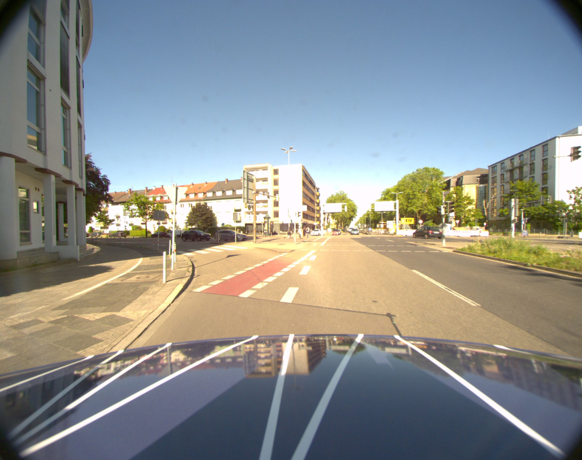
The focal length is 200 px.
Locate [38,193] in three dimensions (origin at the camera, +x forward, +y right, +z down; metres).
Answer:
(10.80, -13.40, -2.06)

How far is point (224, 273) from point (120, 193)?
93.9 m

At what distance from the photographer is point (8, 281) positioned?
6.41 metres

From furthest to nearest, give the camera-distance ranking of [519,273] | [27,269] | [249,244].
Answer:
1. [249,244]
2. [27,269]
3. [519,273]

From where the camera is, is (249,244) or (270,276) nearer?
(270,276)

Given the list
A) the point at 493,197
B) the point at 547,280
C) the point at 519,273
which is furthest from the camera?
the point at 493,197

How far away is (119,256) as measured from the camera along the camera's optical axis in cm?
1266

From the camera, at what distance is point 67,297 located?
490 cm

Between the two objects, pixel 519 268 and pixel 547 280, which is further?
pixel 519 268

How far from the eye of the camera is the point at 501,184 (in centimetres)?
5140

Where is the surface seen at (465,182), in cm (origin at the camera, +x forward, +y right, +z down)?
(5963, 5069, -1464)

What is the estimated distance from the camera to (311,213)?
211ft

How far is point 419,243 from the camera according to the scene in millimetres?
19771

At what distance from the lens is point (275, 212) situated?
183 ft

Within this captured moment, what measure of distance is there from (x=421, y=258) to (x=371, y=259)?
262 centimetres

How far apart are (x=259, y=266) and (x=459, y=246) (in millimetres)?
16056

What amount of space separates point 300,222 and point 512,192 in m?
50.1

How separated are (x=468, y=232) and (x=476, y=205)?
116ft

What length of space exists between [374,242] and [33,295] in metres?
22.0

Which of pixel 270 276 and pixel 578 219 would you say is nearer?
pixel 270 276

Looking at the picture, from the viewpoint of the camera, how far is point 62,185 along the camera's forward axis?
11.5 m

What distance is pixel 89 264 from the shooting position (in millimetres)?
9553

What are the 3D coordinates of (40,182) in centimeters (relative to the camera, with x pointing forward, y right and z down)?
(1071, -1319, -261)
